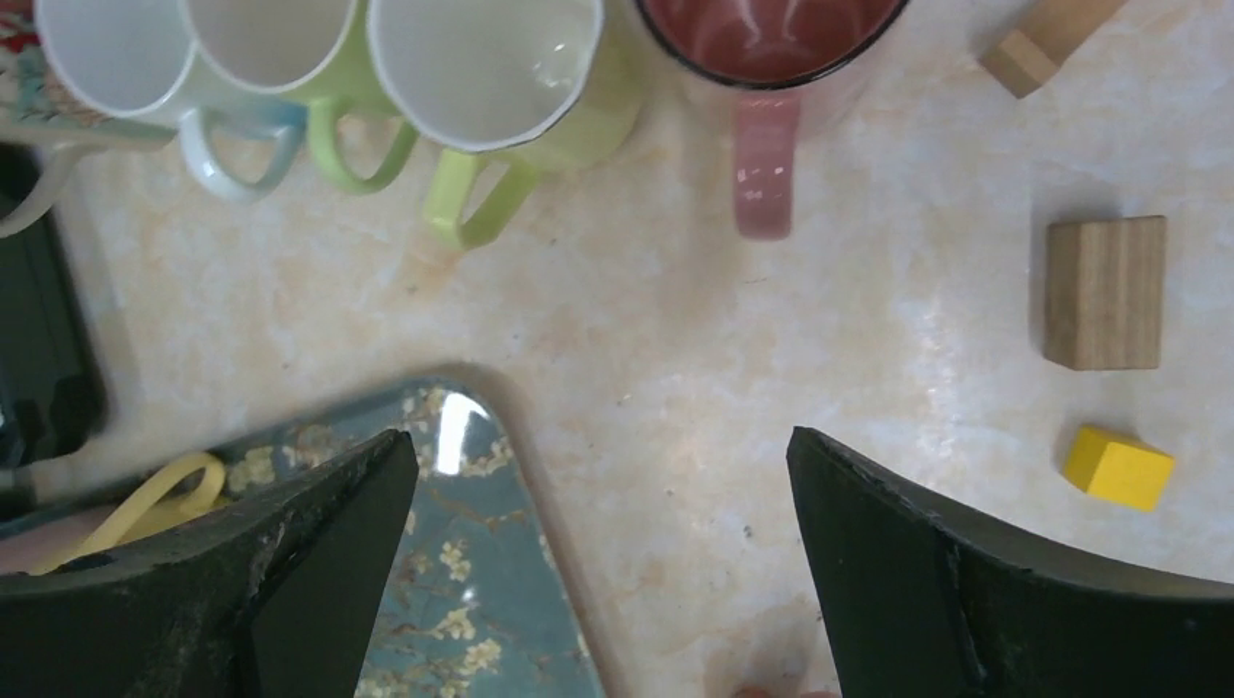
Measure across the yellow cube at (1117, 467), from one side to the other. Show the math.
Real size ≈ 2.8 cm
Opposite edges: (1104, 500), (1130, 438)
Apparent size = √((1130 - 1104)² + (500 - 438)²) = 67 px
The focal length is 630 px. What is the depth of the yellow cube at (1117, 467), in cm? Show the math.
Depth = focal length · real size / apparent size = 630 · 2.8 / 67 = 26.3 cm
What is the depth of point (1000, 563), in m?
0.07
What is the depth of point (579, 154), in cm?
26.5
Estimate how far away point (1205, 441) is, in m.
0.27
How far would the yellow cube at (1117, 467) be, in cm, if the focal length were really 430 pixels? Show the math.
Depth = focal length · real size / apparent size = 430 · 2.8 / 67 = 18.0 cm
